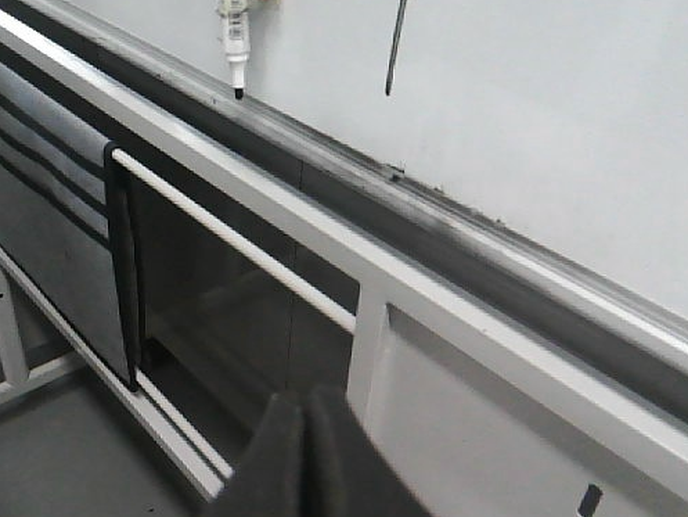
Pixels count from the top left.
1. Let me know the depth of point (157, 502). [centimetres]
116.6cm.
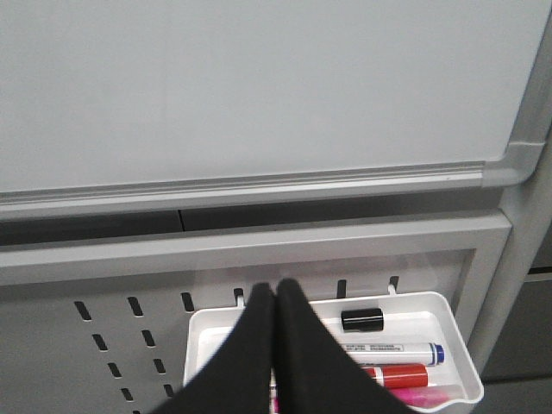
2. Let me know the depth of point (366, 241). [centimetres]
30.8cm.
